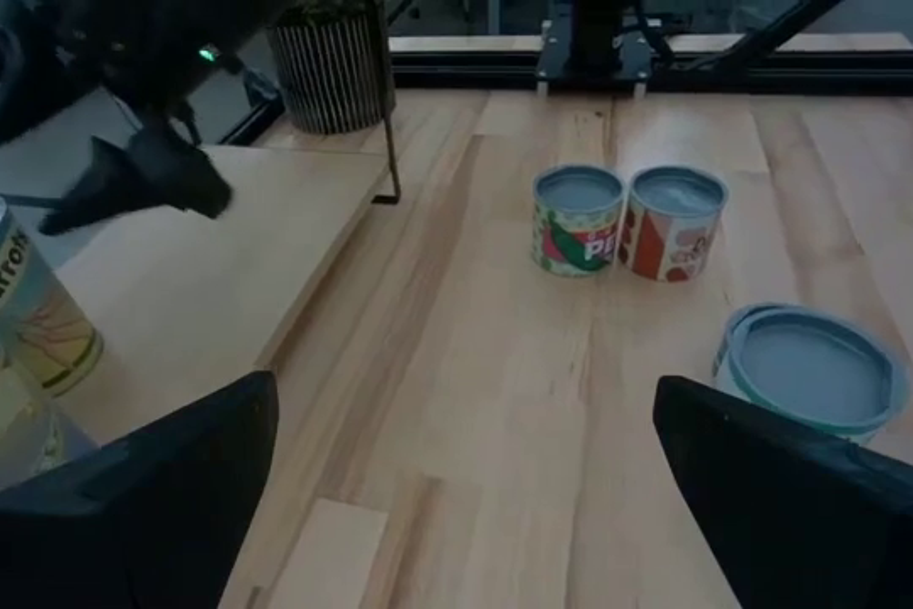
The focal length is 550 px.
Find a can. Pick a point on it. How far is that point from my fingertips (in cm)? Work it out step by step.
Where the fingertips would meet: at (480, 405), depth: about 11.0 cm
Can: at (579, 188), depth: about 39.6 cm
Ahead = object depth - fingertip depth = 39.6 - 11.0 = 28.6 cm
Right of the fingertips: about 9.8 cm
Down from the fingertips: about -10.7 cm
Distance = sqrt(ahead^2 + right^2 + down^2) = sqrt(28.6^2 + 9.8^2 + (-10.7)^2) = 32.1 cm
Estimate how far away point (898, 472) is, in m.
0.07
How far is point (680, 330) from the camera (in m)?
0.36
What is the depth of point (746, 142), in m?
0.53
